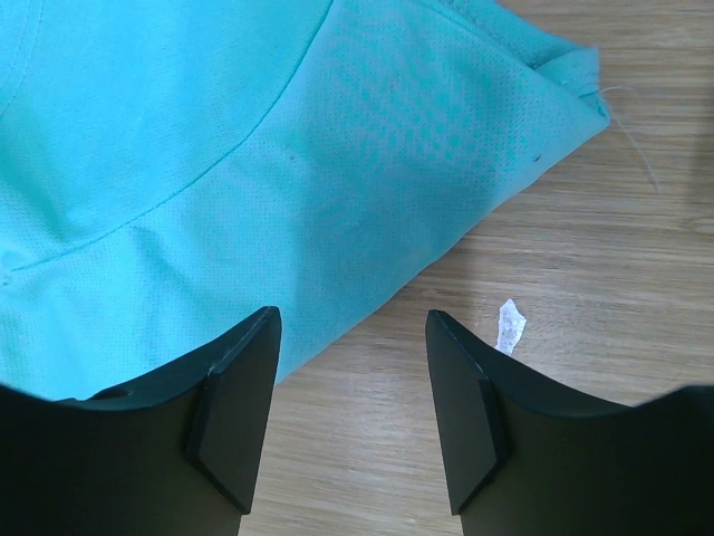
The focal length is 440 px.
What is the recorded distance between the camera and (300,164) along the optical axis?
0.556 ft

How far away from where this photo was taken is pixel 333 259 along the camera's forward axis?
0.172 m

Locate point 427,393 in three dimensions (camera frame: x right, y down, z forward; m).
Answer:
(0.029, 0.053, 0.182)

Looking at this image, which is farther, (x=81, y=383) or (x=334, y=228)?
(x=81, y=383)

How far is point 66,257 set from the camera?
0.190 m

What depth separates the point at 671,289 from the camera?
0.160m

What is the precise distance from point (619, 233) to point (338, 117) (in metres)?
0.113

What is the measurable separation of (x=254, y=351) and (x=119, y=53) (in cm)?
14.9

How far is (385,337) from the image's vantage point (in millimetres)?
182

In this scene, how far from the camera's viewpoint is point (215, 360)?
9.7 cm

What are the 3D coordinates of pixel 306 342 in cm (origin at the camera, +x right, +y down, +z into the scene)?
(-2.2, 3.1, 18.0)

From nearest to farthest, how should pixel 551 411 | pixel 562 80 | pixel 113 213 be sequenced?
1. pixel 551 411
2. pixel 562 80
3. pixel 113 213

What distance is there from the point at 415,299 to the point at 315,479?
0.096 meters

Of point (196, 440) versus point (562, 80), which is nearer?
point (196, 440)

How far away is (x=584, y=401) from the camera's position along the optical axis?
0.074 metres

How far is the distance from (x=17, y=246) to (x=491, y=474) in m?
0.214

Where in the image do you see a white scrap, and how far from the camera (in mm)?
(510, 326), 172 mm

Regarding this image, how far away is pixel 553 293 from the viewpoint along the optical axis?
0.549 feet
